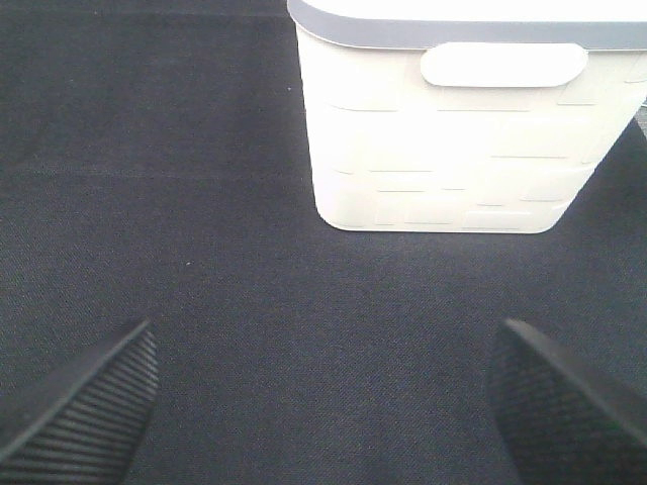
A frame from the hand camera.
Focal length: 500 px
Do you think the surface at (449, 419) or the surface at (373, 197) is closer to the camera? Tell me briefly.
Going with the surface at (449, 419).

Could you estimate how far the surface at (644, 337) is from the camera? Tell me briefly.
Depth: 396 millimetres.

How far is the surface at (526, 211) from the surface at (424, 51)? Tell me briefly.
About 191 millimetres.

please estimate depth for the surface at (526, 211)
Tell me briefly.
Roughly 426 millimetres.

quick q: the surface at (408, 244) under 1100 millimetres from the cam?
Yes

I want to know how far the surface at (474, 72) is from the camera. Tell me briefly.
It's roughly 302 millimetres from the lens.

